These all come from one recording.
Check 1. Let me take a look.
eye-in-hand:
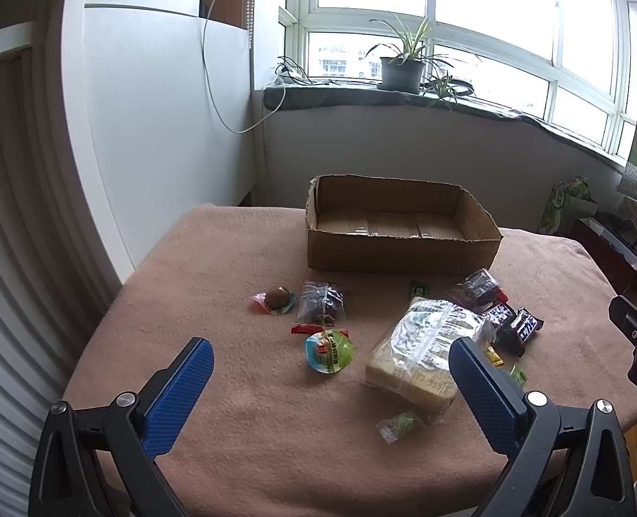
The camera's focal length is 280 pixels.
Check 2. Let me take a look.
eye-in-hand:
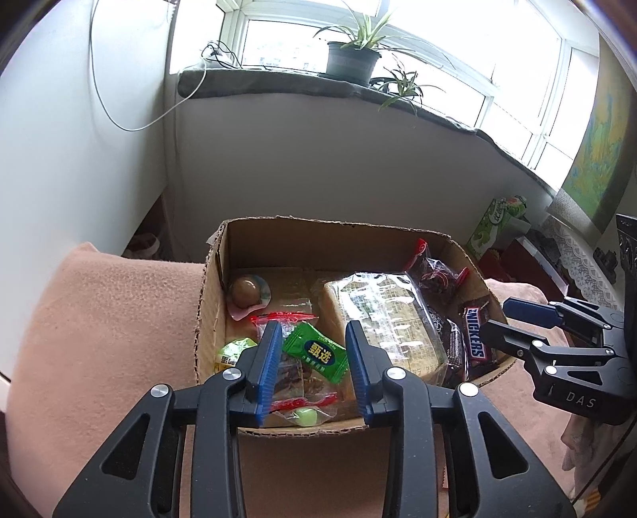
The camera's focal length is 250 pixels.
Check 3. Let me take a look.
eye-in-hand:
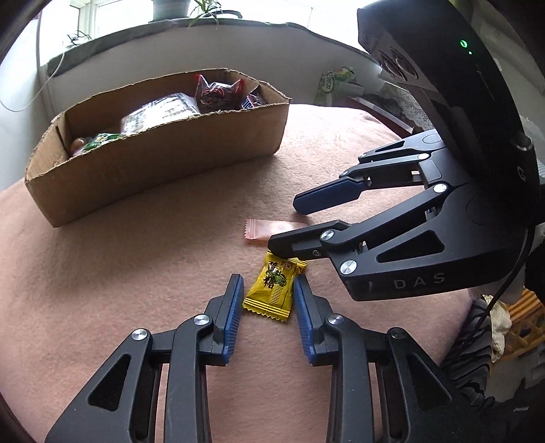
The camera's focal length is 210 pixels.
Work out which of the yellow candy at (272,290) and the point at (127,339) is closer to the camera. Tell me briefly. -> The point at (127,339), I think.
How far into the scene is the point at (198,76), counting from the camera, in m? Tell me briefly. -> Its depth is about 0.227m.
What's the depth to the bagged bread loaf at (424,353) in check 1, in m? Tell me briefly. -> About 0.212m.
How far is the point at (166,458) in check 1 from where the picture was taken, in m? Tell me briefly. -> Looks like 0.163m.
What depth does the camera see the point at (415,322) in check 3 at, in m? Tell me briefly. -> Its depth is about 0.124m.
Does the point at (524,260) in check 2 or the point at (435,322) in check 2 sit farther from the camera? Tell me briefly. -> The point at (524,260) in check 2, I'd say.
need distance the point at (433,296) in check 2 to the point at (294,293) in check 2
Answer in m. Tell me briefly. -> About 0.154m.
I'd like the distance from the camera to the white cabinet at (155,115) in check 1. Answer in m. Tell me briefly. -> Close to 0.358m.
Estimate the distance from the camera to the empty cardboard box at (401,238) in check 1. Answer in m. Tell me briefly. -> 0.308m, roughly.
